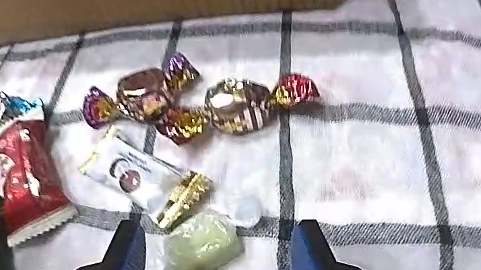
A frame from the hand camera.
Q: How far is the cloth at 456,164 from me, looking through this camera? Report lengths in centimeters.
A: ~14.7 centimeters
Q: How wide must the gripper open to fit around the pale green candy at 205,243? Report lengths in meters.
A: ~0.029 meters
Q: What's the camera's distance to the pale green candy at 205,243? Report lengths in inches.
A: ~5.8 inches
